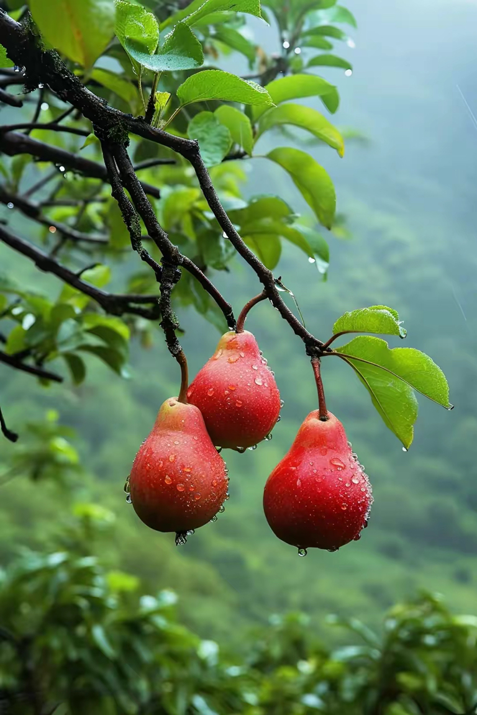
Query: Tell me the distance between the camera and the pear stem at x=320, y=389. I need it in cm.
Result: 72.4 cm
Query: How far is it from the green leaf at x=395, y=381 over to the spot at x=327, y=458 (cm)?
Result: 7.7 cm
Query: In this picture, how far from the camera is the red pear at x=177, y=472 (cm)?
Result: 68.6 cm
